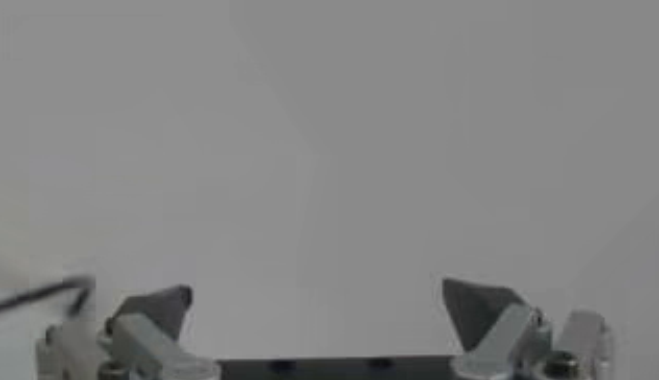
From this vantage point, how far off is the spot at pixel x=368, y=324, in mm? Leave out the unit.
420
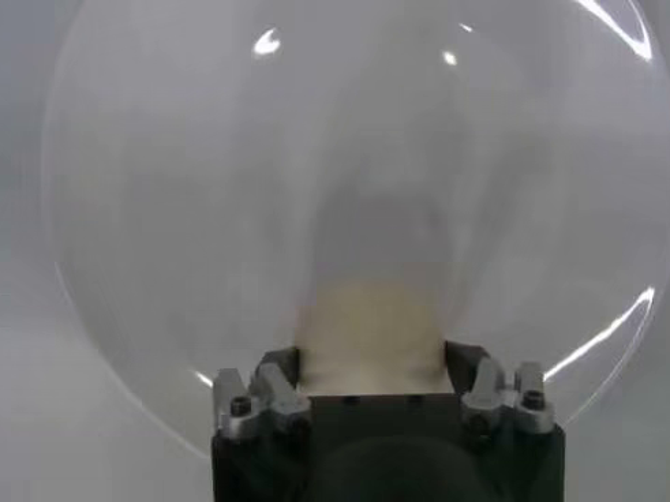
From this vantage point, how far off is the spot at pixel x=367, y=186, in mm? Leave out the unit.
245
